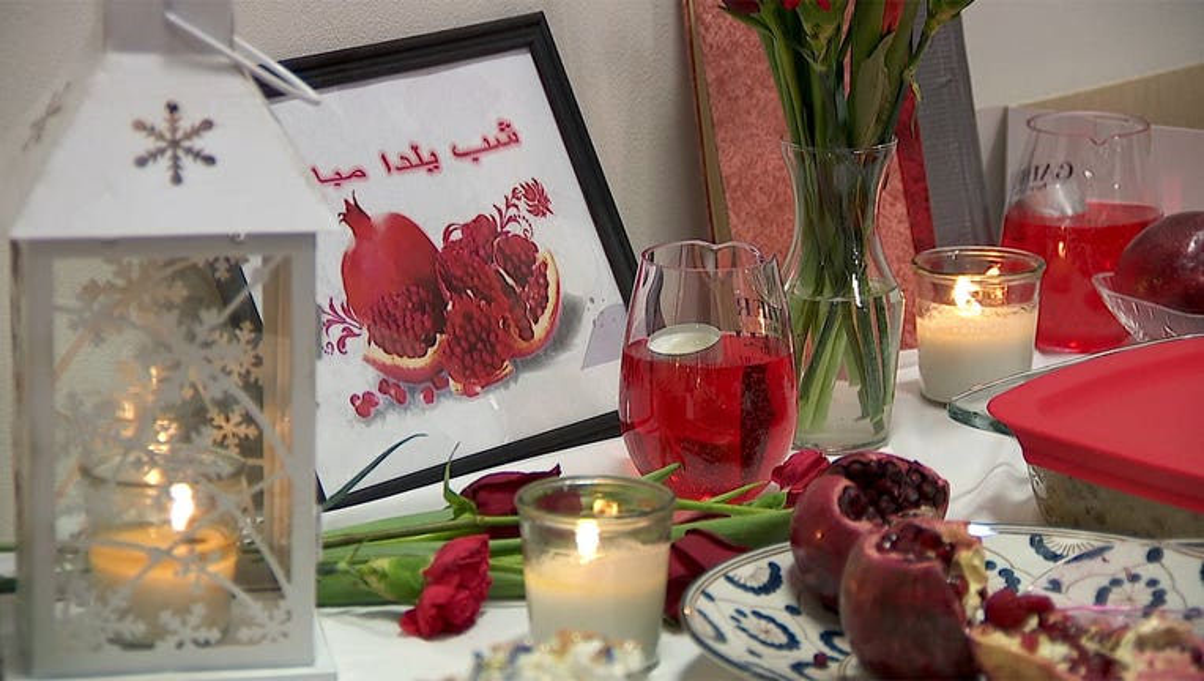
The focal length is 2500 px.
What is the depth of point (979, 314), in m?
1.58
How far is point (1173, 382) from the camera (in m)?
1.42
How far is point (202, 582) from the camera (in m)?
1.19
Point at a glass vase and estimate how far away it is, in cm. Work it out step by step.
Location: (842, 298)
Edges: (836, 150), (848, 450)
Size in pixels = sqrt((848 - 836)**2 + (450 - 150)**2) = 300 px
Actual size ~ 18.0 cm
Distance from the camera = focal length * actual size / size in pixels = 2500 * 18.0 / 300 = 150.0 cm
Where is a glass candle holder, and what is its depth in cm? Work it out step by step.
Location: (164, 541)
Edges: (163, 453), (167, 636)
Size in pixels = sqrt((167 - 163)**2 + (636 - 453)**2) = 183 px
Actual size ~ 8.7 cm
Distance from the camera = focal length * actual size / size in pixels = 2500 * 8.7 / 183 = 118.9 cm
